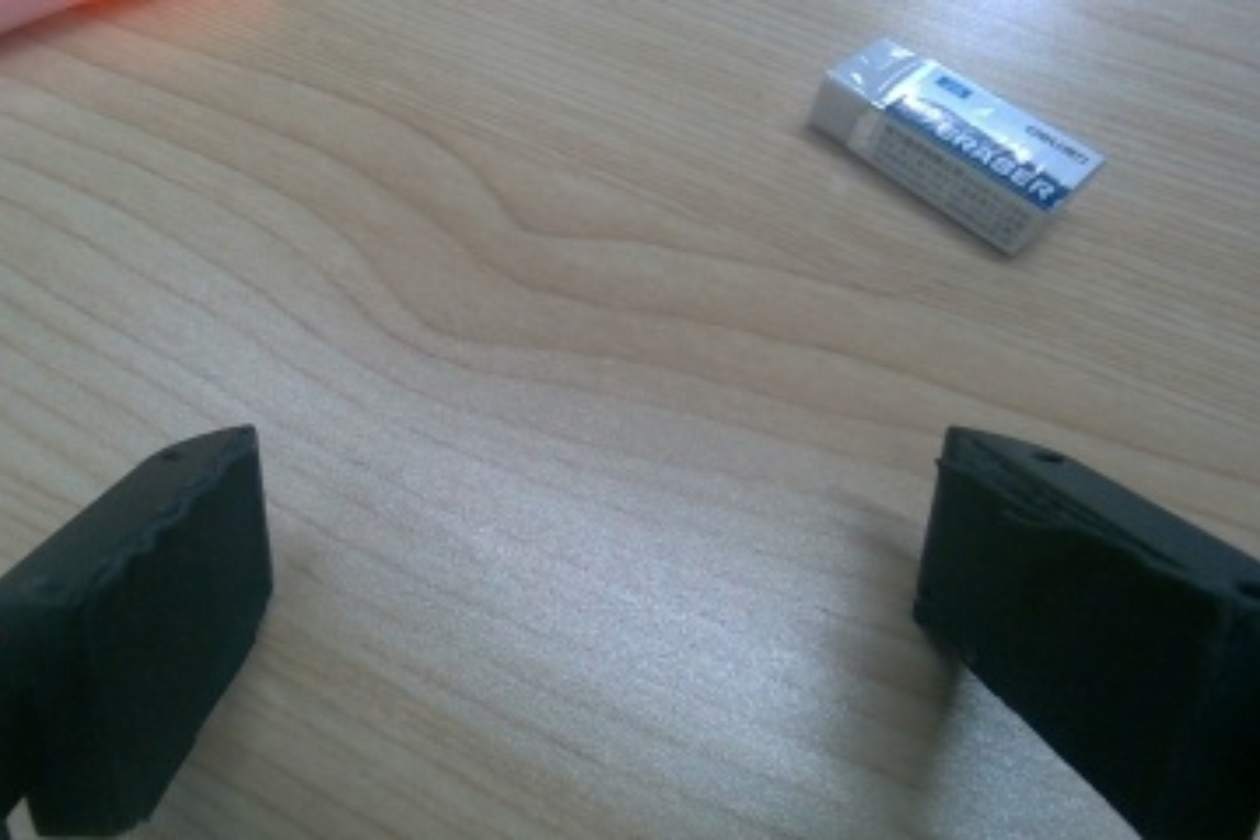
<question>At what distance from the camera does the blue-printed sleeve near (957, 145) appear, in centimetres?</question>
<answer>about 12.2 centimetres</answer>
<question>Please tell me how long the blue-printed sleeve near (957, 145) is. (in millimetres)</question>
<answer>about 43 millimetres</answer>
